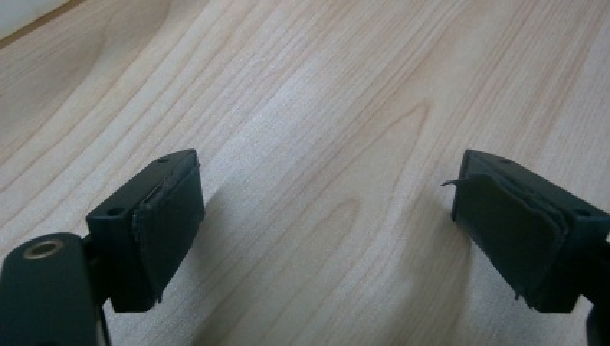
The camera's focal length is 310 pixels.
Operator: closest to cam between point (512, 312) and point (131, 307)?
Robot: Point (131, 307), it seems.
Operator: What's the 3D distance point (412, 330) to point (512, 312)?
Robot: Approximately 30 mm.
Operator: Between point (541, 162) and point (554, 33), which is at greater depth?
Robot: Looks like point (554, 33).
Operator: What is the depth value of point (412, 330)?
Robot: Depth: 87 mm.
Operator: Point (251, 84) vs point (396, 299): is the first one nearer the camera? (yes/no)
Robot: no
